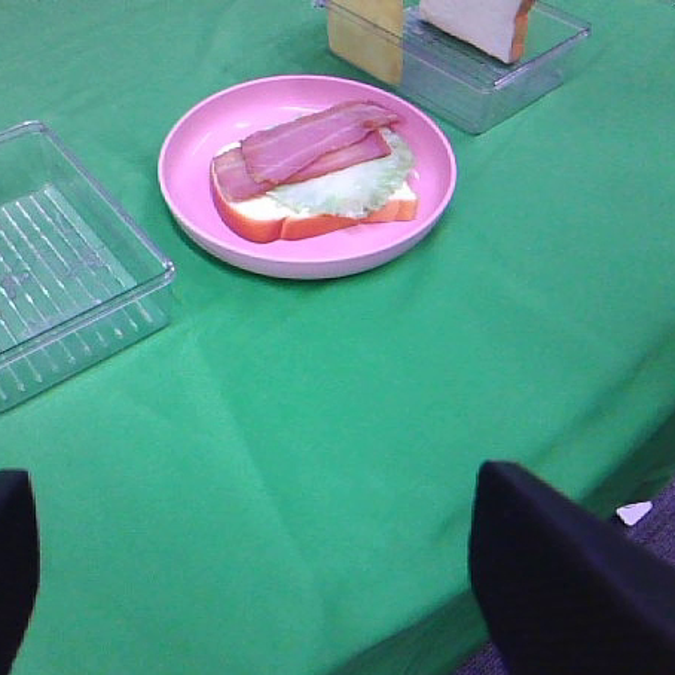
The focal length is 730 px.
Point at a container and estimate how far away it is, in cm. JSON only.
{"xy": [31, 275], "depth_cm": 49.7}
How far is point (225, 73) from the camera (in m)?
0.655
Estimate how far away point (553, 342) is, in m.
0.453
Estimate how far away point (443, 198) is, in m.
0.502
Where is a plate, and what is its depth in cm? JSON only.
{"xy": [246, 107], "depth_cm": 58.3}
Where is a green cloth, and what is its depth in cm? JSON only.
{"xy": [252, 482], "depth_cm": 39.5}
